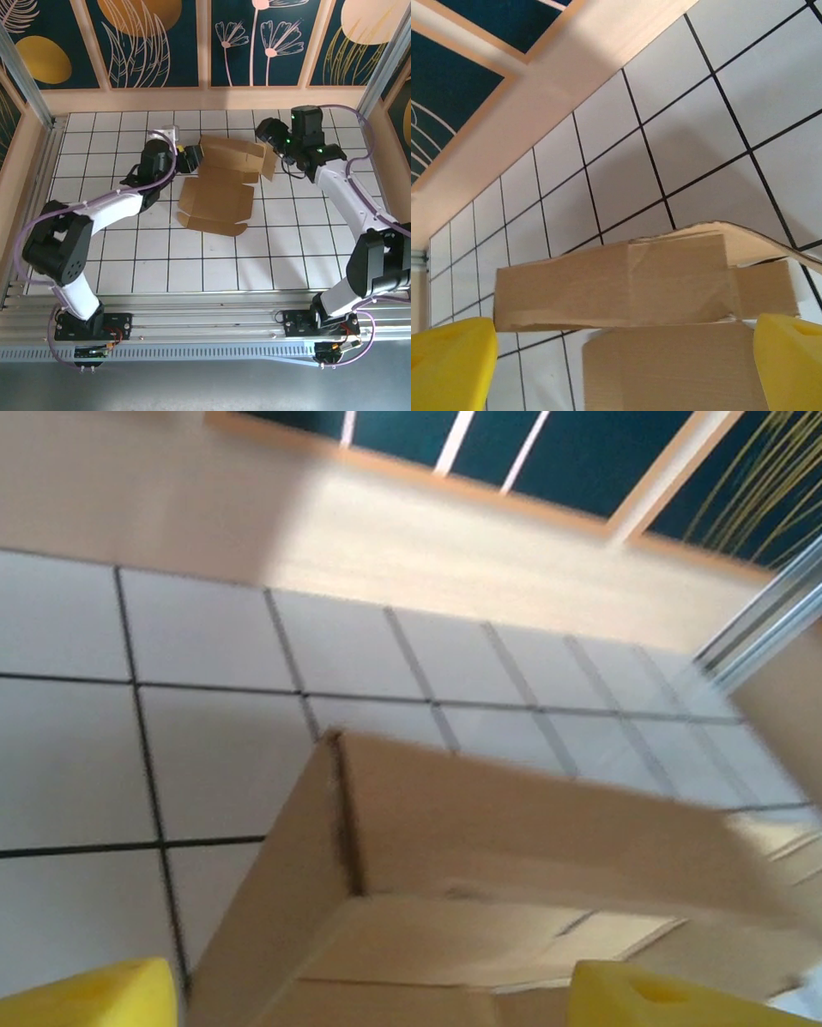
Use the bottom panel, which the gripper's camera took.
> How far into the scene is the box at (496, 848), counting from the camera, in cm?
16.4 centimetres.
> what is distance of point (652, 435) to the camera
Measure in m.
Around 0.478 metres.
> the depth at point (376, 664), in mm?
Maybe 457 millimetres.
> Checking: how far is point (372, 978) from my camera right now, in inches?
Depth: 11.4 inches.
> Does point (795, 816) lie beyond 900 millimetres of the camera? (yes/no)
no
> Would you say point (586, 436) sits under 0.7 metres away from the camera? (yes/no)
yes
